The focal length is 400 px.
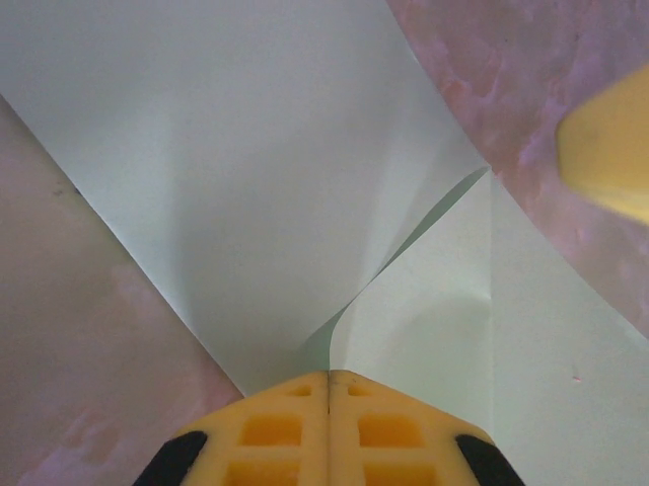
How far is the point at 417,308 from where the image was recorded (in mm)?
110

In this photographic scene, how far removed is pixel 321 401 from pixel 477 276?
68 millimetres

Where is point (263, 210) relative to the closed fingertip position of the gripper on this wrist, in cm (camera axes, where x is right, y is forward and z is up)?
(-1.6, 0.0, 3.8)

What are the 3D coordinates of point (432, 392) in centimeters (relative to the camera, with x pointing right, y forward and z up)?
(3.0, 10.9, -4.1)

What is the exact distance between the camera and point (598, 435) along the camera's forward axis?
13.5 cm

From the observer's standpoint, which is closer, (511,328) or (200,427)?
(200,427)

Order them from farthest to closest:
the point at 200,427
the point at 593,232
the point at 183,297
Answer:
the point at 593,232 > the point at 183,297 > the point at 200,427

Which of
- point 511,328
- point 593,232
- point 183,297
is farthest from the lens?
point 593,232

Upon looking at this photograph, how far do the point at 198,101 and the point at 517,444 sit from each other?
13.2 cm

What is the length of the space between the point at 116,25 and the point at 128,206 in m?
0.040

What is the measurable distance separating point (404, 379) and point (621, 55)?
0.551 ft

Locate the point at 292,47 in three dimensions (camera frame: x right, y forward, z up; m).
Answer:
(-0.008, 0.104, 0.051)

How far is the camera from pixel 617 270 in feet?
0.490

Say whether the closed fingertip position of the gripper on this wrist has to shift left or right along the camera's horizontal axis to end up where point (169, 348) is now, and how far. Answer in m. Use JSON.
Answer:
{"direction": "left", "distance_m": 0.034}

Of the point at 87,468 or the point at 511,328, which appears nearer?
the point at 87,468

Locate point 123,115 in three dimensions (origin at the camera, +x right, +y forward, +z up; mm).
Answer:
(-43, 85, 27)

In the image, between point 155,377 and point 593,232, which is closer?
point 155,377

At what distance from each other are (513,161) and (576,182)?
61 millimetres

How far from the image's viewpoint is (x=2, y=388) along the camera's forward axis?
7.2 centimetres

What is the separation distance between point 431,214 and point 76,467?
102mm

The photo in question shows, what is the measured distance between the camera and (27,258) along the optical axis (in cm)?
7.6

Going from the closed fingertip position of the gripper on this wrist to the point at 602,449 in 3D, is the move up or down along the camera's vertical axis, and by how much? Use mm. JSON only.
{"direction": "down", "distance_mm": 41}

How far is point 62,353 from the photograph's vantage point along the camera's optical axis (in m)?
0.076

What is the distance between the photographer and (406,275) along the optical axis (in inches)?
4.34

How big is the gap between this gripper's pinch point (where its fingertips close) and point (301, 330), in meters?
0.011

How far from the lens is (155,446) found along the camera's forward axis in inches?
3.18

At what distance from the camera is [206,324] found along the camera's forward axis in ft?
0.287
